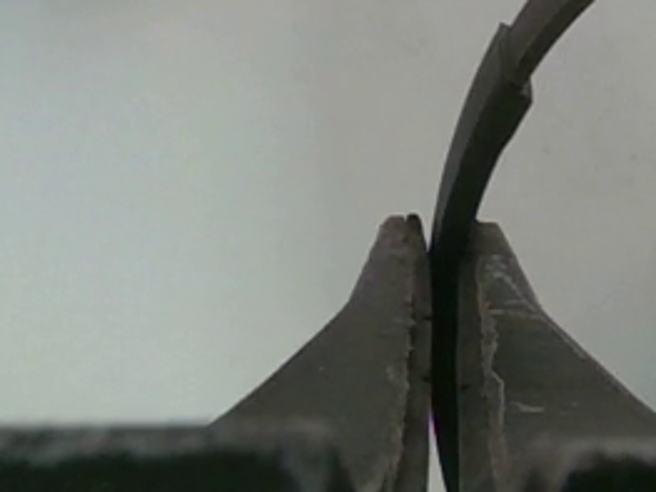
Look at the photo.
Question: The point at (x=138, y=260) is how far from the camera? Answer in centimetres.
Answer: Depth: 54.9 cm.

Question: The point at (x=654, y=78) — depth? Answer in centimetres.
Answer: Its depth is about 63.3 cm.

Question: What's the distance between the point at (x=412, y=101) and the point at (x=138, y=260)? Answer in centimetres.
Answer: approx 17.3 cm

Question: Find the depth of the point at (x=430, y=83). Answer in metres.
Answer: About 0.608 m.

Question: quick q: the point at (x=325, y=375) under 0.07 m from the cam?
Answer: no

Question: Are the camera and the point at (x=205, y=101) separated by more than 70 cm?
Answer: no

